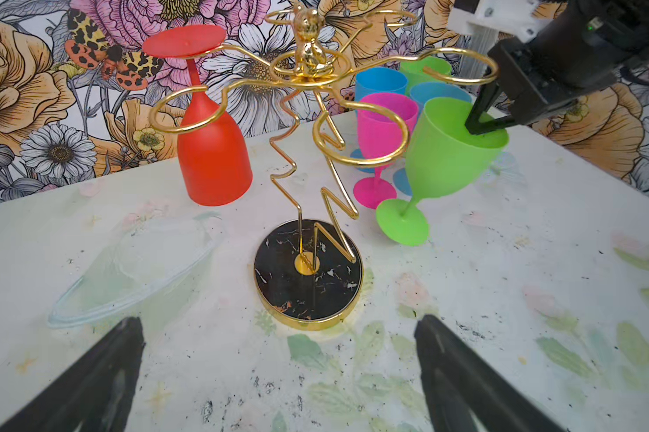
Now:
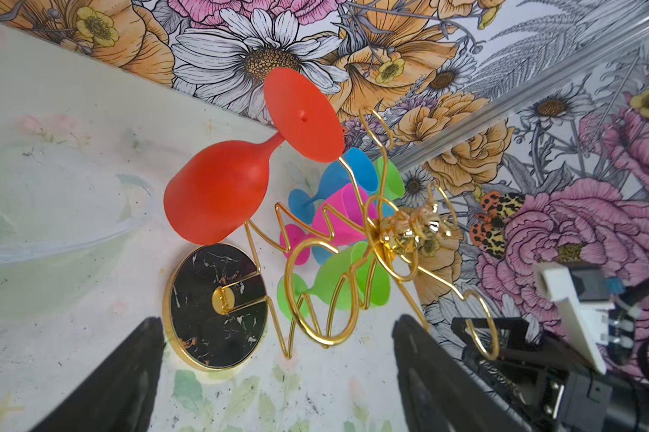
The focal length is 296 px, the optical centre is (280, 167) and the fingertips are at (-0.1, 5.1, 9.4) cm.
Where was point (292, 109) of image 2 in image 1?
[181, 43]
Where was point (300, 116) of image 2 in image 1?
[186, 44]
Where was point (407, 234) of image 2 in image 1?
[308, 50]
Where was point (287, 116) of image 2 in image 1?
[173, 47]
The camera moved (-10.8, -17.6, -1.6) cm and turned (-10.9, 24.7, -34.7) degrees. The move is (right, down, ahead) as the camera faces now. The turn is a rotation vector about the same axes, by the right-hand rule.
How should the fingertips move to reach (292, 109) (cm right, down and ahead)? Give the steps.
Match in image 1: (181, 43)
Lens distortion: small
Corrected for the turn = (181, 43) rotated by (10.9, -24.7, 34.7) degrees = (143, -161)
Parallax in y = -161 − 109 = -270 px
Pixels from centre = -161 − 167 = -328 px
Depth = (focal length × move down − pixels from centre × move ahead) ÷ parallax = (296 × (-17.6) − (-328) × (-1.6)) ÷ (-270) = (-5209.6 − 524.8) ÷ (-270) = -5734.4 ÷ (-270) = 21.2 cm
Right of the camera ≈ 0.9 cm
Down from the camera ≈ -3.9 cm
From the fingertips = (right, down, depth) − fingertips = (0.9, -3.9, 21.2) − (-0.1, 5.1, 9.4) = (1.0, -9.0, 11.8) cm
Would closing now pinch that exact spot? no
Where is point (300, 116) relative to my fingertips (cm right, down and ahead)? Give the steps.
Match in image 1: (186, 44)
Lens distortion: small
Corrected for the turn = (186, 44) rotated by (10.9, -24.7, 34.7) degrees = (149, -153)
Parallax in y = -153 − 116 = -269 px
Pixels from centre = -153 − 167 = -320 px
Depth = (focal length × move down − pixels from centre × move ahead) ÷ parallax = (296 × (-17.6) − (-320) × (-1.6)) ÷ (-269) = (-5209.6 − 512) ÷ (-269) = -5721.6 ÷ (-269) = 21.3 cm
Right of the camera ≈ 1.5 cm
Down from the camera ≈ -3.4 cm
From the fingertips = (right, down, depth) − fingertips = (1.5, -3.4, 21.3) − (-0.1, 5.1, 9.4) = (1.6, -8.5, 11.9) cm
Would closing now pinch that exact spot? no
